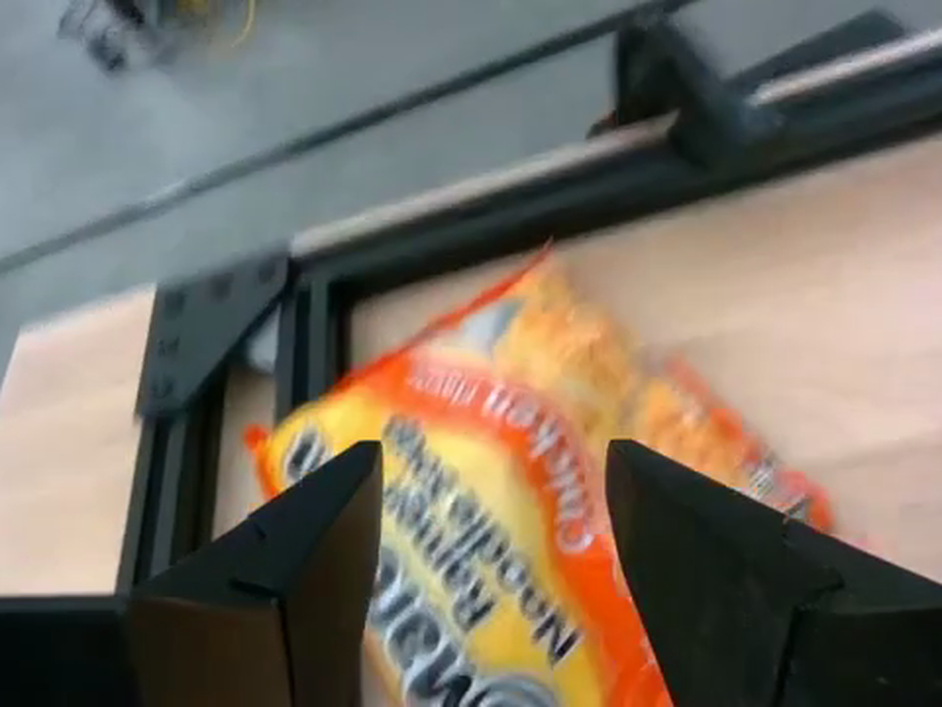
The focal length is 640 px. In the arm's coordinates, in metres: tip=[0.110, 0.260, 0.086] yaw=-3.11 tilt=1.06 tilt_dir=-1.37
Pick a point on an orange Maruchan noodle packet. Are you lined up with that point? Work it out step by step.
Orange Maruchan noodle packet: pixel (585, 393)
Spot straight below the gripper: (542, 574)
Offset right in the picture ~ 0.016 m
Offset up in the picture ~ 0.046 m
Picture right, in the arm's axes = (cos(yaw), sin(yaw)) = (cos(-3.11), sin(-3.11)) = (-1.000, -0.032)
Picture up, in the arm's axes = (-sin(yaw), cos(yaw)) = (0.032, -1.000)
Move = offset right * picture right + offset up * picture up = 0.016 * (-1.000, -0.032) + 0.046 * (0.032, -1.000) = (-0.015, -0.047) m
New position = tip + move = (0.110, 0.260) + (-0.015, -0.047) = (0.095, 0.213) m
Length of the move = sqrt((-0.015)**2 + (-0.047)**2) = 0.049 m
Lined up (within 0.02 m)? 0.049 >= 0.02, so no
